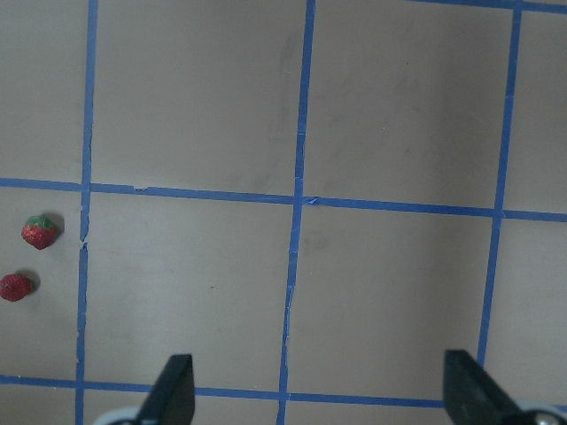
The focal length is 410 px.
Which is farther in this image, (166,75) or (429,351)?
(429,351)

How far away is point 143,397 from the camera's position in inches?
19.22

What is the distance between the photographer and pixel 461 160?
1.551ft

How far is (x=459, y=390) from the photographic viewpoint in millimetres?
132

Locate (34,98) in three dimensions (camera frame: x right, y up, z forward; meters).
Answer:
(-0.279, 0.129, 0.458)

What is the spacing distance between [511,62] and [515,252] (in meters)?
0.219

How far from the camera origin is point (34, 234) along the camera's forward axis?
1.464 ft

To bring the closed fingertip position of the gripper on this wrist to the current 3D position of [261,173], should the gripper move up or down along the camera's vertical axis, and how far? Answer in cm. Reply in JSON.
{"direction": "up", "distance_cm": 10.5}

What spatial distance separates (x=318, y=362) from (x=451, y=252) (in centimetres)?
20.3

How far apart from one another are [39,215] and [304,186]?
30.5 centimetres

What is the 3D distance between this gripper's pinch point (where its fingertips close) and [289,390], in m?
0.364

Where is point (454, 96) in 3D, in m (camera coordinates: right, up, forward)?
(0.193, 0.133, 0.467)

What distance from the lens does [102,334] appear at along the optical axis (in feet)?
1.578

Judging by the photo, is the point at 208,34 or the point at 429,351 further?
the point at 429,351

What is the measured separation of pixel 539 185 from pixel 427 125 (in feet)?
0.490

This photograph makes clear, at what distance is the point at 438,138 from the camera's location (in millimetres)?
470

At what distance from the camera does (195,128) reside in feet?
1.523

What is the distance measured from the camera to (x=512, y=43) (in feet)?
1.519

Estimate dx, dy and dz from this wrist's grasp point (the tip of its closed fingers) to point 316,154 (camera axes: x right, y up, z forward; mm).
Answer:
(24, 126, 309)

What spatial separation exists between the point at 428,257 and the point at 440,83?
0.199 meters

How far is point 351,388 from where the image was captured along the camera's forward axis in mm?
492

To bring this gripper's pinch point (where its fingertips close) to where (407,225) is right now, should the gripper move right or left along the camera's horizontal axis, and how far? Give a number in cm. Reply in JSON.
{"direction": "right", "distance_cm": 13.1}

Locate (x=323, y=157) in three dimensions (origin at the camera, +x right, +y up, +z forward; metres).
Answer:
(0.045, 0.065, 0.470)

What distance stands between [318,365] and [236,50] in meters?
0.376
